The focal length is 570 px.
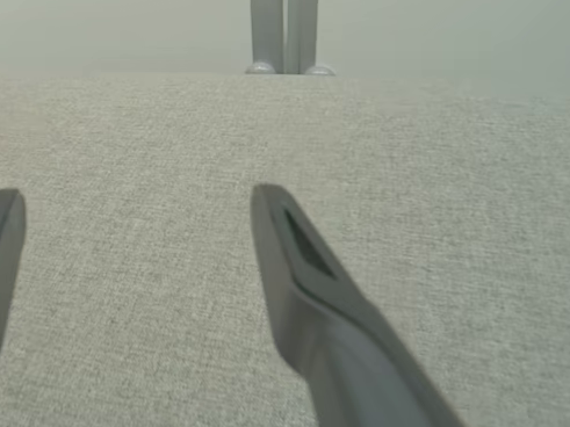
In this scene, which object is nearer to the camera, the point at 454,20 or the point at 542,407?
the point at 542,407

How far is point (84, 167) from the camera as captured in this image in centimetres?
29.3

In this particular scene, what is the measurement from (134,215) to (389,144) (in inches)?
5.34

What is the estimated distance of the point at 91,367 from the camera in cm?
19.9

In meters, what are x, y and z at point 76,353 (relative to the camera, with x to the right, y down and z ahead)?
(-0.074, 0.052, 0.202)

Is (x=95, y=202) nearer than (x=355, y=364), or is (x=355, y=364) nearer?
(x=355, y=364)

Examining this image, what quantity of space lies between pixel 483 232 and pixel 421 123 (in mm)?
95

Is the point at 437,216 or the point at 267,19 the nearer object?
the point at 437,216

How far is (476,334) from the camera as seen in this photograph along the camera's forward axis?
219 mm

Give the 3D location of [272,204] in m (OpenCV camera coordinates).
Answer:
(-0.002, -0.001, 0.104)

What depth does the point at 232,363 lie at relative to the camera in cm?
20.4

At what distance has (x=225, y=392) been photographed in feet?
0.641

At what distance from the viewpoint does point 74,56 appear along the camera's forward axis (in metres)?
0.742

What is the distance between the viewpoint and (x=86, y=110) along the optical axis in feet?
1.164

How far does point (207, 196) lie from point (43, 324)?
99 millimetres

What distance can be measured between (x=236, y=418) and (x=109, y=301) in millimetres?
67

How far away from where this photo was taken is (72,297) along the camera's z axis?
0.221m

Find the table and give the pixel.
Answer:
(421, 208)
